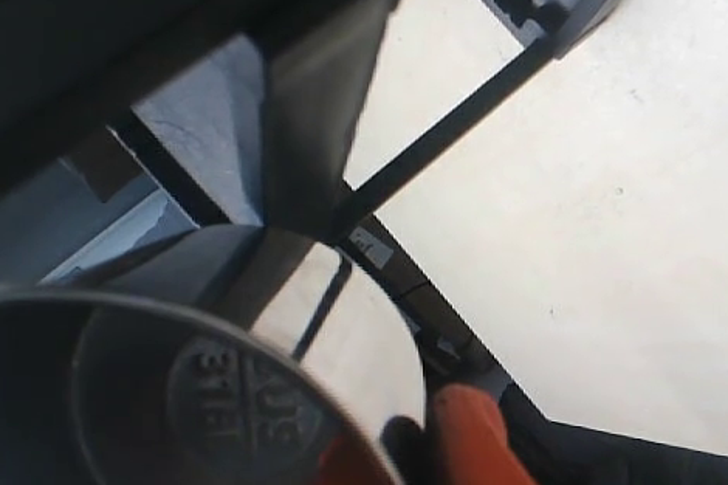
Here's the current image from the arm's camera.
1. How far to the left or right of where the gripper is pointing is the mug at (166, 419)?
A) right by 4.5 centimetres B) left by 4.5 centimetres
B
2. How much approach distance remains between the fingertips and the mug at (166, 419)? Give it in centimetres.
1.5 centimetres
